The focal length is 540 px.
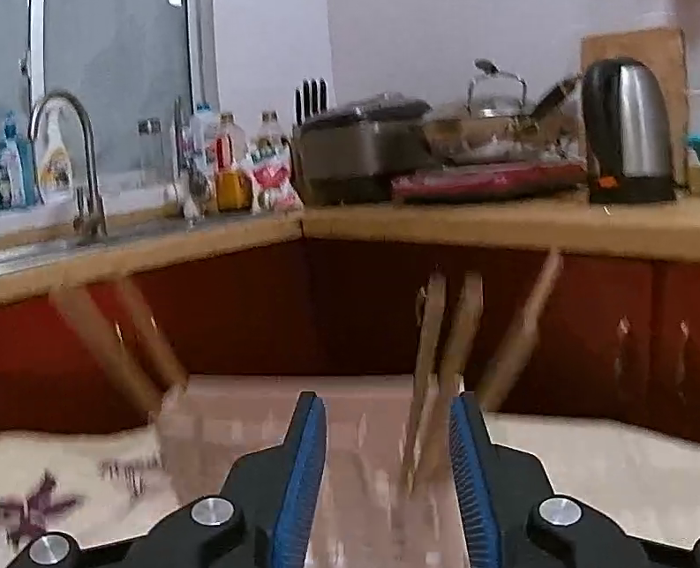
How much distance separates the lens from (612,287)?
0.61m

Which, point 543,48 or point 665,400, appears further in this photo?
point 543,48

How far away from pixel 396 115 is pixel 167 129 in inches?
28.54

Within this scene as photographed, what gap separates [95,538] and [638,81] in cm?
88.3

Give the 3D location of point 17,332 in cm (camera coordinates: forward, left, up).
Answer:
(76.3, 54.2, -7.9)

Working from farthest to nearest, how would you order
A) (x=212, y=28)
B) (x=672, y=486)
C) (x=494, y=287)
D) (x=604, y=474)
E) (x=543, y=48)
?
(x=212, y=28), (x=543, y=48), (x=494, y=287), (x=604, y=474), (x=672, y=486)

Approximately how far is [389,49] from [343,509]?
153.9cm

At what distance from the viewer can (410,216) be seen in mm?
876

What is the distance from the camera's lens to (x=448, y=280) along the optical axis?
83.0cm

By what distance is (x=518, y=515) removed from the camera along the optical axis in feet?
0.26

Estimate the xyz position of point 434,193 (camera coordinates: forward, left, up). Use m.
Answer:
(0.951, -0.150, 0.161)

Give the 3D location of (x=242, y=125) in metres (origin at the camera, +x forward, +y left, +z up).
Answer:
(1.440, 0.301, 0.434)

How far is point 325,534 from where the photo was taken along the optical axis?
0.963ft

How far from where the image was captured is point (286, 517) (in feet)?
0.27

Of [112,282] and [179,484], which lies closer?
[179,484]

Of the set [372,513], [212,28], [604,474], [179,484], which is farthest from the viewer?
[212,28]

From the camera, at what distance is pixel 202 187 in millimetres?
1412

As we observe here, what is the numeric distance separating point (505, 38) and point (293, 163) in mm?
638

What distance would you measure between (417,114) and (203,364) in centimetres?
71.4

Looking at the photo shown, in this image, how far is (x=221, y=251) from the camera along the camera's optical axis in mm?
1005

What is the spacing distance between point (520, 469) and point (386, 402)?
0.778 ft

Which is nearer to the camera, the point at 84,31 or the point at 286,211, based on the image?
the point at 286,211

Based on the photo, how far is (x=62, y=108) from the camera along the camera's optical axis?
130.4 cm
